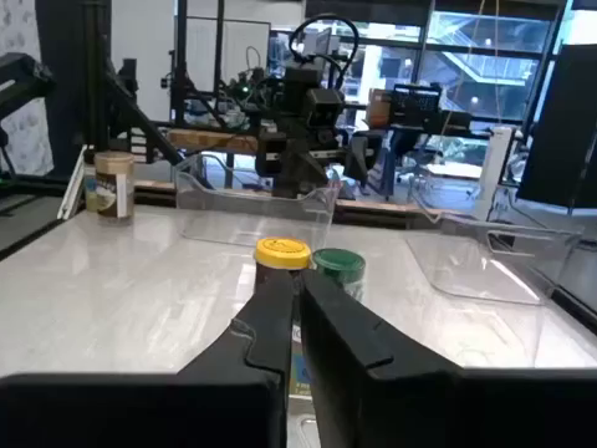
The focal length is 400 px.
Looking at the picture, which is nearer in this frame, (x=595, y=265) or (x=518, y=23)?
(x=595, y=265)

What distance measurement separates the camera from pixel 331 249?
0.351m

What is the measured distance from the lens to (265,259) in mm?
329

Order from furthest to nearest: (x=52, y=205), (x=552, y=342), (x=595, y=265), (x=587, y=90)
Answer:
(x=587, y=90), (x=595, y=265), (x=52, y=205), (x=552, y=342)

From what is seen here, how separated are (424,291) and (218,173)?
36.7 cm

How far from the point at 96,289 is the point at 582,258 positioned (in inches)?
149.94

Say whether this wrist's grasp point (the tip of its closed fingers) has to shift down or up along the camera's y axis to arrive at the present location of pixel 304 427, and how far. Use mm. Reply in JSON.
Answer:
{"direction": "down", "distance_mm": 134}

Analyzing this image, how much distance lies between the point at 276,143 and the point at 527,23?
160.68 inches

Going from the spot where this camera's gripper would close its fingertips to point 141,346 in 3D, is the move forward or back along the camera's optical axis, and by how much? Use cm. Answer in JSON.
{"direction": "forward", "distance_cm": 25.6}

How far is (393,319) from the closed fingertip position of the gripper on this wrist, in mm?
384

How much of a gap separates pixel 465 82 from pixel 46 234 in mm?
3995

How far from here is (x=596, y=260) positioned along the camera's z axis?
3.313 metres

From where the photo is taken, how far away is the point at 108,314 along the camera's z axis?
40.6 centimetres

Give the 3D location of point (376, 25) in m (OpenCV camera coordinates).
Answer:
(0.698, -1.800, 3.722)

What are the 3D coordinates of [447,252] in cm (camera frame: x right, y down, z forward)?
(18.8, 3.6, 53.2)

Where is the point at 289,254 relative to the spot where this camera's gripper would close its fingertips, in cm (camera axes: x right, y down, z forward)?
(-0.9, 0.7, 22.3)

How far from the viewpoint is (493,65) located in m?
3.782

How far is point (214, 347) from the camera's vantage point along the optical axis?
0.065 m

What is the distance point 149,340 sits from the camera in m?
0.376

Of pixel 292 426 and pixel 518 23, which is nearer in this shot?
pixel 292 426

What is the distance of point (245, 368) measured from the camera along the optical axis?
0.058 m

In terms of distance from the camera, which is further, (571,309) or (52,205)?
(52,205)

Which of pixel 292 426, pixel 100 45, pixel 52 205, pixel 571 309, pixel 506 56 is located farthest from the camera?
pixel 506 56

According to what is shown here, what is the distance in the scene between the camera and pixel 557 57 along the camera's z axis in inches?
142.24

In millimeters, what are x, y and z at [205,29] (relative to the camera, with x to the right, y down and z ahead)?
(-743, -1558, 3169)

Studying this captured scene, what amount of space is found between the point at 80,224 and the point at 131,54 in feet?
10.088

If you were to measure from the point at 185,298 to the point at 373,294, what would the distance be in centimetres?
23.2
